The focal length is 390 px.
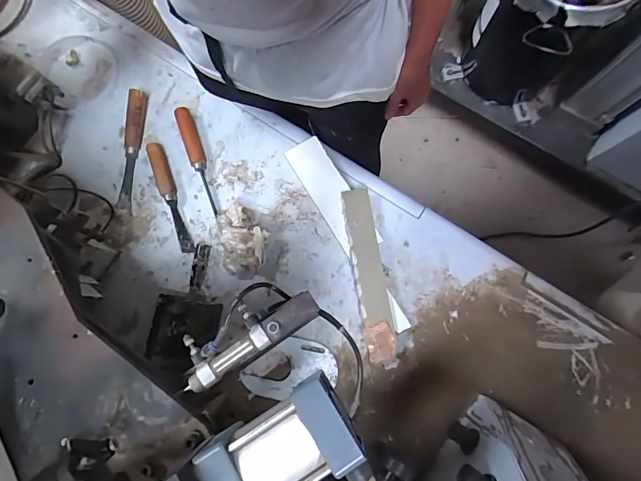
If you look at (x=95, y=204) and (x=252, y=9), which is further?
(x=95, y=204)

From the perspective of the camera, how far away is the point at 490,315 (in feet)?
2.326

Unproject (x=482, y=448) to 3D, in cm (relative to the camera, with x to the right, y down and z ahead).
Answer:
(23.6, 30.3, 56.5)

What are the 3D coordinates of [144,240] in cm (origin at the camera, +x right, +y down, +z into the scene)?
(-34.0, 0.0, 75.2)

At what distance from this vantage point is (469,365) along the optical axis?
26.94 inches

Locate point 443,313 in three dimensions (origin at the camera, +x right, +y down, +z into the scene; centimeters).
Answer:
(22.6, 13.4, 71.1)

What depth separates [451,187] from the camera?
1.386 meters

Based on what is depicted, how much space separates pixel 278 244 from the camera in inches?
29.28

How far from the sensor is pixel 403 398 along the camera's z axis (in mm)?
682

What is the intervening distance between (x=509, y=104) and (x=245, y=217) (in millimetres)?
944

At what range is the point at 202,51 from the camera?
0.525 meters

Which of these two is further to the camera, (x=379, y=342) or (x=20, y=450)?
(x=379, y=342)

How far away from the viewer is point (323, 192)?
0.748 metres

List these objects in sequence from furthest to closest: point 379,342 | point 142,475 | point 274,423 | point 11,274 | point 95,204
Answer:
point 95,204 > point 379,342 > point 11,274 > point 142,475 > point 274,423

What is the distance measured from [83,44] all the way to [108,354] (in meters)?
0.737

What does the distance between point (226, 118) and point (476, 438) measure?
72.4 centimetres

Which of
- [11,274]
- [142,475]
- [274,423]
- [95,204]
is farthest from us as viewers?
[95,204]

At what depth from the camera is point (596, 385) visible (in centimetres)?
67.9

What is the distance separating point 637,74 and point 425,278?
73.4cm

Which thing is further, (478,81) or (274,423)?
(478,81)

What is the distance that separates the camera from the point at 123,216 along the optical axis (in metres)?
0.755

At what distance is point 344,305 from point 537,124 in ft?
2.924

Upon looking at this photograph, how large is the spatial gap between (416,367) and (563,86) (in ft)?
3.192
